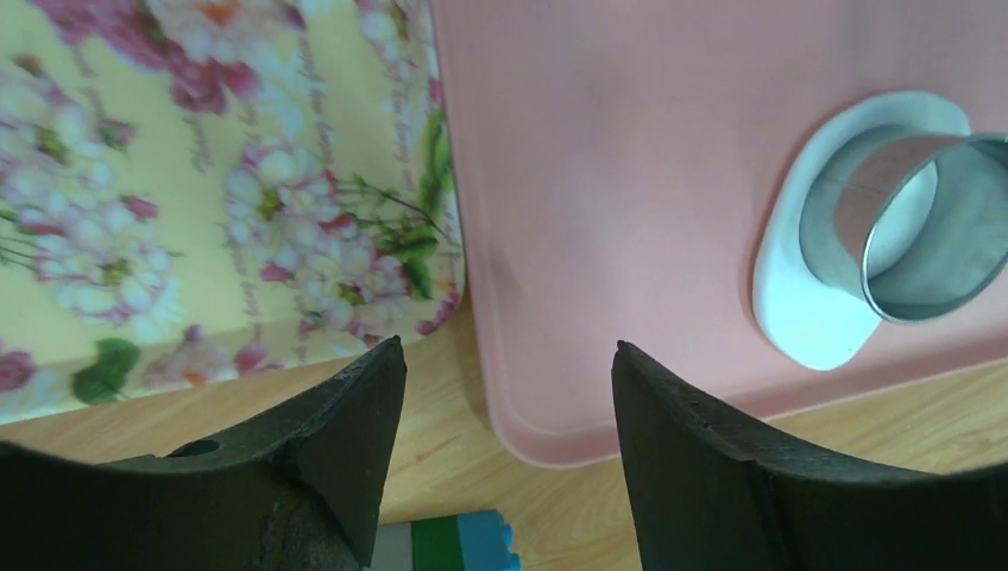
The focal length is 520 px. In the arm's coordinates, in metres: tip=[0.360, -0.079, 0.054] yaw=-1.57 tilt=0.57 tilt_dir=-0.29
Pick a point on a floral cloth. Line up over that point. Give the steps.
Floral cloth: at (232, 237)
Where the gripper would land: (487, 297)
Error right in the picture: about -0.082 m
Error up in the picture: about 0.026 m
Picture right, in the arm's axes = (cos(yaw), sin(yaw)) = (cos(-1.57), sin(-1.57)) = (0.001, -1.000)
Picture up, in the arm's axes = (-sin(yaw), cos(yaw)) = (1.000, 0.001)
Move = error right * picture right + error up * picture up = -0.082 * (0.001, -1.000) + 0.026 * (1.000, 0.001) = (0.026, 0.082) m
Goal = tip + move = (0.360, -0.079) + (0.026, 0.082) = (0.386, 0.003) m
Length of the move = sqrt(0.026^2 + 0.082^2) = 0.086 m
Lined up before moving (within 0.02 m)? 0.086 >= 0.02, so no
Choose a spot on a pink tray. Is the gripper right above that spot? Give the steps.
Pink tray: at (638, 106)
Where the gripper would land: (487, 297)
Error right in the picture: about 0.051 m
Error up in the picture: about 0.067 m
Picture right, in the arm's axes = (cos(yaw), sin(yaw)) = (cos(-1.57), sin(-1.57)) = (0.001, -1.000)
Picture up, in the arm's axes = (-sin(yaw), cos(yaw)) = (1.000, 0.001)
Move = error right * picture right + error up * picture up = 0.051 * (0.001, -1.000) + 0.067 * (1.000, 0.001) = (0.067, -0.051) m
Goal = tip + move = (0.360, -0.079) + (0.067, -0.051) = (0.427, -0.130) m
Length of the move = sqrt(0.067^2 + (-0.051)^2) = 0.084 m
Lined up (within 0.02 m)? 0.084 >= 0.02, so no
